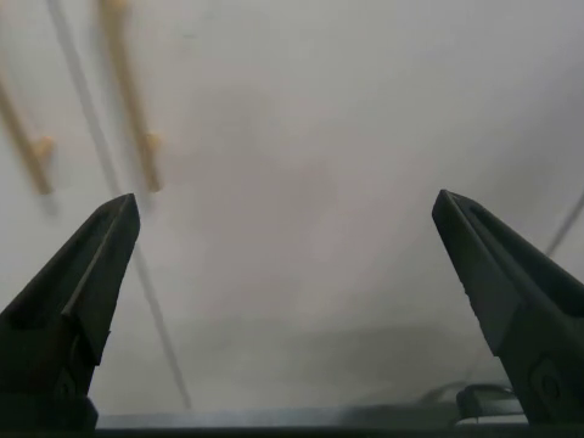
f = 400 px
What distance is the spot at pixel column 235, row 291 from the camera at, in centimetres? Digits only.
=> 37.0
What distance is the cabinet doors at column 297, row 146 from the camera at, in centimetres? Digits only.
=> 26.5
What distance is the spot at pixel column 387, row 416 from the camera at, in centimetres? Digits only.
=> 66.4
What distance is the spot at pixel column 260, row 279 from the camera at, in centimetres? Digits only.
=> 36.2
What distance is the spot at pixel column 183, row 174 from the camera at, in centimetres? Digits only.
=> 26.9
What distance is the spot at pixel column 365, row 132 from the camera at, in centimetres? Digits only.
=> 26.3
